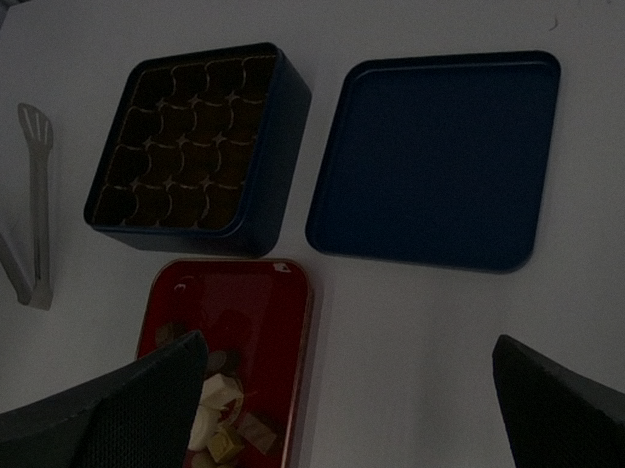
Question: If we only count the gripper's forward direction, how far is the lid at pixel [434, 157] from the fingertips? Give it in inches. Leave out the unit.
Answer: 9.8

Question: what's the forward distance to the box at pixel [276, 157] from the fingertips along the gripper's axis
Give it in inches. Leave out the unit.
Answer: 10.4

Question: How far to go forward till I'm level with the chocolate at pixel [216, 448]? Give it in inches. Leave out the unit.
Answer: 2.3

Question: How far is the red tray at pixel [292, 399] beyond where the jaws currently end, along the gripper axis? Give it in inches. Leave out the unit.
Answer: 3.3

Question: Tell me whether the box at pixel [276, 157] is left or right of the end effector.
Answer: left

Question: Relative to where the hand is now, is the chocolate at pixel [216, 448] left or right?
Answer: left

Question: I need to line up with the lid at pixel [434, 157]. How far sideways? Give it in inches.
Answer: 2.5 to the right

